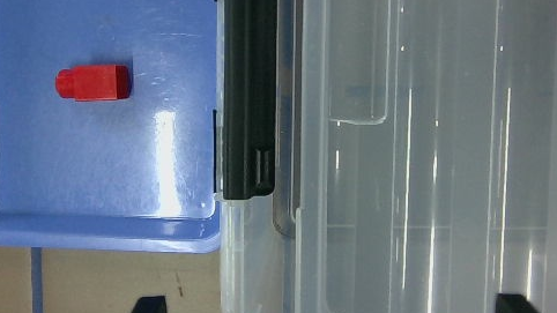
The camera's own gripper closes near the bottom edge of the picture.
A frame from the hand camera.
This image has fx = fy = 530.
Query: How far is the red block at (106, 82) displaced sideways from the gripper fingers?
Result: 6.9 inches to the left
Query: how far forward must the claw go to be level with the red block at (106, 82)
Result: roughly 12.3 inches
